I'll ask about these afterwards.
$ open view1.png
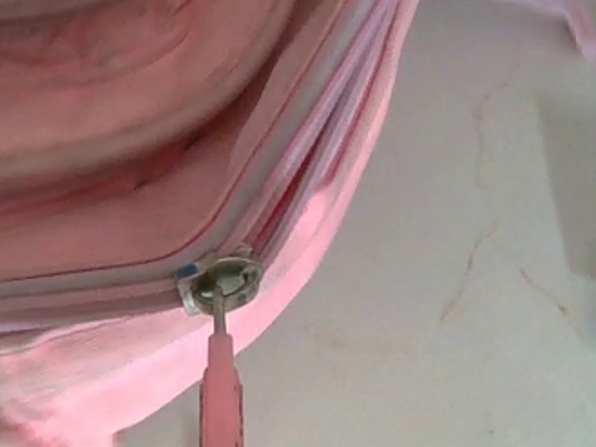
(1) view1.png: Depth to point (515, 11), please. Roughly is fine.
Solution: Roughly 30 cm.
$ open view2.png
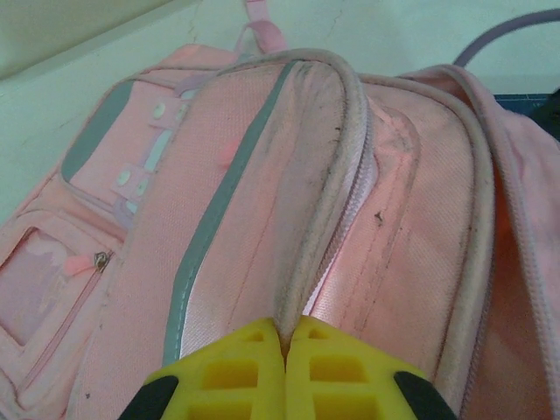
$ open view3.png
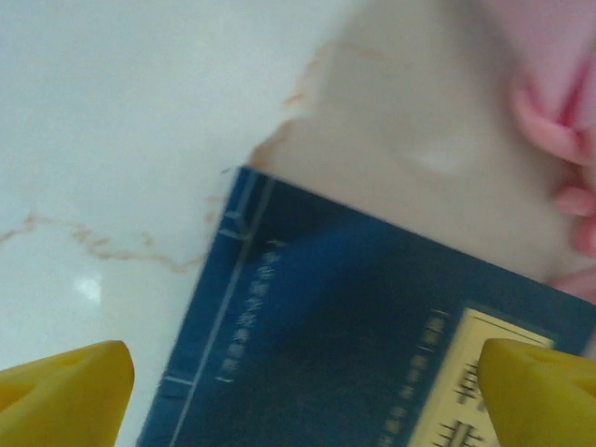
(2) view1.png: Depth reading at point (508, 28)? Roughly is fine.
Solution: Roughly 29 cm.
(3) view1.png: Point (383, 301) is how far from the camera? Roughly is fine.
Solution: Roughly 23 cm.
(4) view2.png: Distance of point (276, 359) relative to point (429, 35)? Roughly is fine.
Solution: Roughly 49 cm.
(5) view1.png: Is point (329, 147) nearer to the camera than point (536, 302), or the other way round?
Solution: Point (329, 147).
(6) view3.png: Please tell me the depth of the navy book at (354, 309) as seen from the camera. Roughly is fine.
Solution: Roughly 12 cm.
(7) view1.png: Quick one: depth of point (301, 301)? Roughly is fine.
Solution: Roughly 23 cm.
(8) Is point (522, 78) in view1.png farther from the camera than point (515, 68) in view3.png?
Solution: Yes.
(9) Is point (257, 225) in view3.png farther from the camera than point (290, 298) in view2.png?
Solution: Yes.
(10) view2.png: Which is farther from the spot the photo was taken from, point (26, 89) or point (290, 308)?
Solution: Point (26, 89).
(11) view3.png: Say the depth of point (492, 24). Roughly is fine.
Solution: Roughly 13 cm.
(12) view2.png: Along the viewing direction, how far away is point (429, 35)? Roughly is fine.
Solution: Roughly 44 cm.
